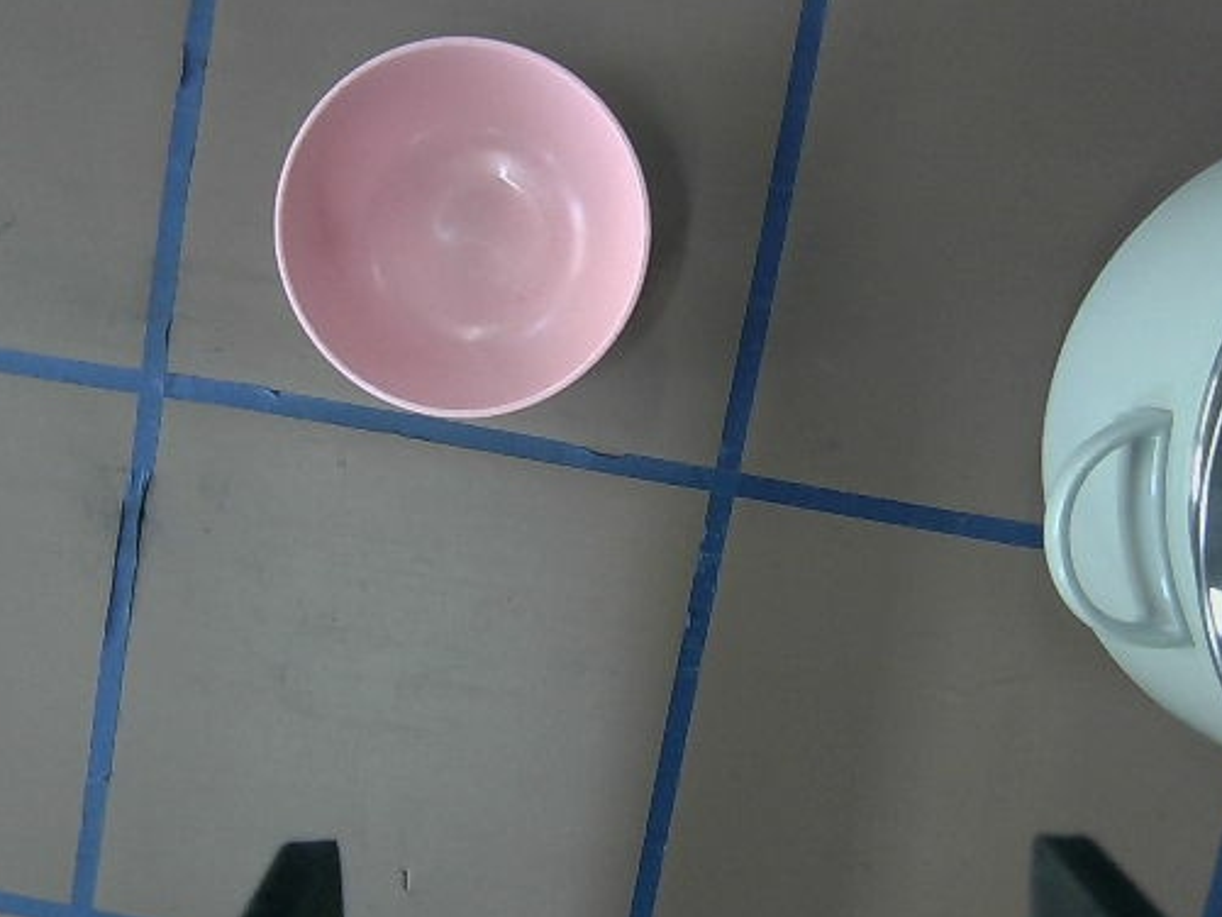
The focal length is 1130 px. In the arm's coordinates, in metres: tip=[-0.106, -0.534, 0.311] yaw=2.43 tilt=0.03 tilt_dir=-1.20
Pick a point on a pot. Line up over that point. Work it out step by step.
Pot: at (1206, 406)
Spot straight below the gripper: (644, 530)
Offset right in the picture ~ 0.160 m
Offset up in the picture ~ 0.056 m
Picture right, in the arm's axes = (cos(yaw), sin(yaw)) = (cos(2.43), sin(2.43)) = (-0.757, 0.653)
Picture up, in the arm's axes = (-sin(yaw), cos(yaw)) = (-0.653, -0.757)
Move = offset right * picture right + offset up * picture up = 0.160 * (-0.757, 0.653) + 0.056 * (-0.653, -0.757) = (-0.158, 0.062) m
Target = tip + move = (-0.106, -0.534) + (-0.158, 0.062) = (-0.264, -0.472) m
Length of the move = sqrt((-0.158)**2 + 0.062**2) = 0.170 m
Lined up to begin with (within 0.02 m)? 0.170 >= 0.02, so no
